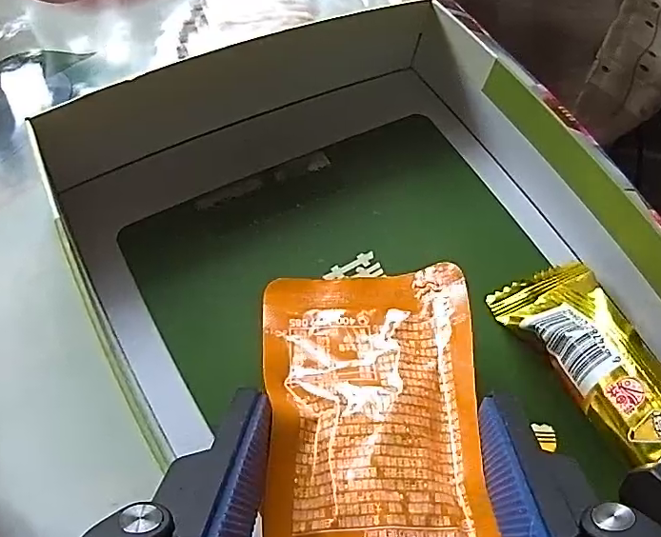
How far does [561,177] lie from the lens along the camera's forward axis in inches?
7.07

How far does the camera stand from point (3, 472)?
0.435ft

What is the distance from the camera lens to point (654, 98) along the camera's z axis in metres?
0.471

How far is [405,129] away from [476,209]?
40 millimetres

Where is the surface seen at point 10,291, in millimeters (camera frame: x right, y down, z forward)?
(-97, 7, 159)

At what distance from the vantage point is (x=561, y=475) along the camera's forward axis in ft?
0.280

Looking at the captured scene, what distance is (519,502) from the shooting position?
0.272 ft

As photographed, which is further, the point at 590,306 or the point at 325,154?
the point at 325,154

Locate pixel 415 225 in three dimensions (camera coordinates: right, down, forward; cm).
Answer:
(2.7, -1.4, 18.6)

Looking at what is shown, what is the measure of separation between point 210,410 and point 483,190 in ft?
0.381

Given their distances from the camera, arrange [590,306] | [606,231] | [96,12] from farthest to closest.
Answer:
[96,12], [606,231], [590,306]

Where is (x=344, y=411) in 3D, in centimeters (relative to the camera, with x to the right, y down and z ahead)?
(0.3, 3.1, 12.5)

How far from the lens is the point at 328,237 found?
0.179 metres

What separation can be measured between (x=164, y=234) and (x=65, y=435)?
6.6 cm

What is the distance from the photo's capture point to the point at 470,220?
189 millimetres

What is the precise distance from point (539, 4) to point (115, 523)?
0.525 m

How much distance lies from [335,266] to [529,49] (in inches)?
16.15

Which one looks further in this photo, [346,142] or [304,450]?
[346,142]

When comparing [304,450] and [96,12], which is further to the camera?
[96,12]

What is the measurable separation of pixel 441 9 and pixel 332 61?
1.74 inches

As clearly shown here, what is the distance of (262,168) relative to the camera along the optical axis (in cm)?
19.0

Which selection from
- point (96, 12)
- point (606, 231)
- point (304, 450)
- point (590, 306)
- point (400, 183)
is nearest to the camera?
point (304, 450)

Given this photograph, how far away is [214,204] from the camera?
18.0cm
